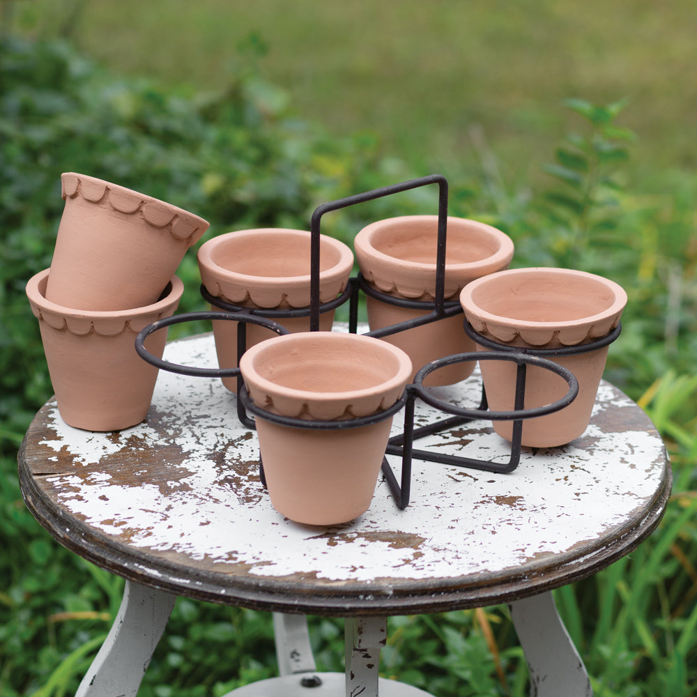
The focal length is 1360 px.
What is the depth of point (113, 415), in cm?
90.3
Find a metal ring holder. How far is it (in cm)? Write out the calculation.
Position in the image: (410, 390)
Edge pixels: (146, 327), (574, 397)
Apparent size = √((574 - 146)² + (397 - 327)²) = 434 px
Actual size ≈ 27.0 cm
Distance from the camera = focal length × actual size / apparent size = 1360 × 27.0 / 434 = 84.6 cm
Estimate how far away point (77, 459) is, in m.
0.88
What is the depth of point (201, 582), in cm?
77.4
